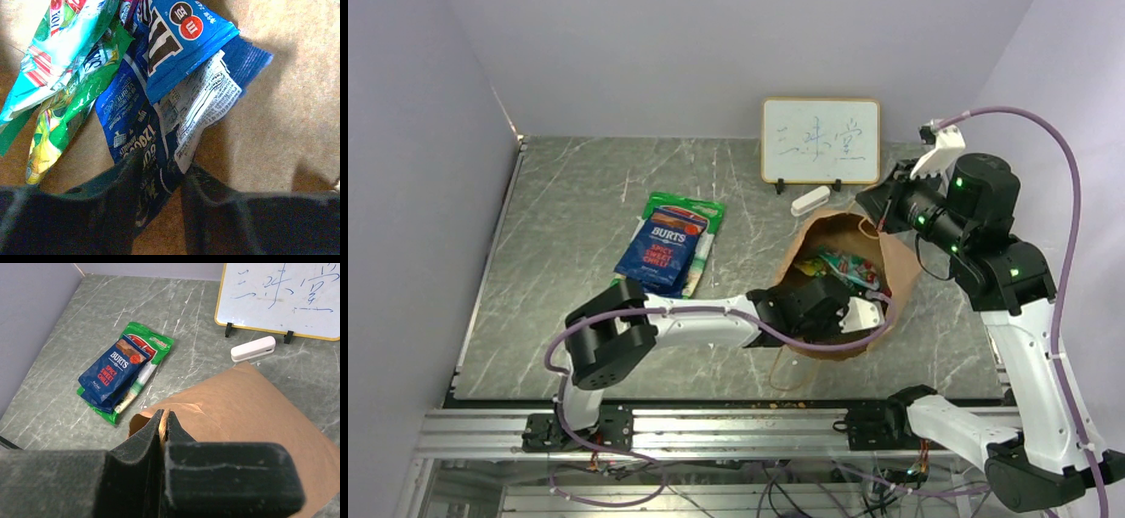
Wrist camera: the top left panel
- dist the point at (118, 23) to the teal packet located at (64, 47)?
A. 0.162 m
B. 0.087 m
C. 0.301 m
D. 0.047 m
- D
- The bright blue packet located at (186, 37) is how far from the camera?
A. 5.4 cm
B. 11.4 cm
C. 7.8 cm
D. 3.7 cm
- B
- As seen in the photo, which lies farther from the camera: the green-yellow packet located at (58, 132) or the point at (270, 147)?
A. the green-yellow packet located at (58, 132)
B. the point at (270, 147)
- A
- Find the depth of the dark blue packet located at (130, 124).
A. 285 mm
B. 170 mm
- B
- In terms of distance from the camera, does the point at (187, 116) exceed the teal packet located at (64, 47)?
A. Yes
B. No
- B
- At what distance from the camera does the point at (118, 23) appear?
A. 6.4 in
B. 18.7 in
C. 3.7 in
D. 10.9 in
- A
